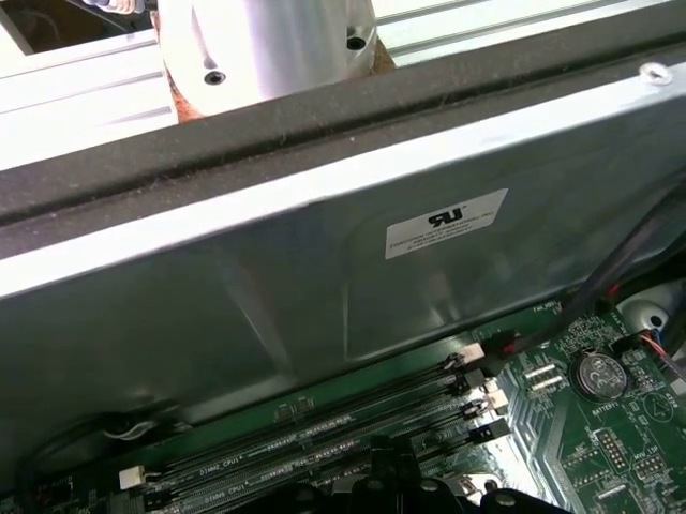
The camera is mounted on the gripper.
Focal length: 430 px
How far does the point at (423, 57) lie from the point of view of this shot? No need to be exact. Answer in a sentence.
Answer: The point at (423, 57) is at a depth of 32 cm.
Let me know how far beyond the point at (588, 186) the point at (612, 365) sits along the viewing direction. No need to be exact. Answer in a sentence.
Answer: The point at (612, 365) is more remote from the camera than the point at (588, 186) by 7 cm.
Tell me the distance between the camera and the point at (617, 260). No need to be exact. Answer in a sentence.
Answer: The point at (617, 260) is at a depth of 13 cm.
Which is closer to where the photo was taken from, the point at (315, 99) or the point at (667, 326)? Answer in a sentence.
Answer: Of the point at (315, 99) and the point at (667, 326), the shallower in depth is the point at (315, 99).
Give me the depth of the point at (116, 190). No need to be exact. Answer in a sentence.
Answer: Measured from the camera, the point at (116, 190) is 6 cm away.
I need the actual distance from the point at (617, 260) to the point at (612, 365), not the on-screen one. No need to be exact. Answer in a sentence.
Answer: distance from the point at (617, 260) to the point at (612, 365) is roughly 8 cm
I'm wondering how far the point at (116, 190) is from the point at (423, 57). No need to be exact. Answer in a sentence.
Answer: The vector from the point at (423, 57) to the point at (116, 190) has a length of 31 cm.
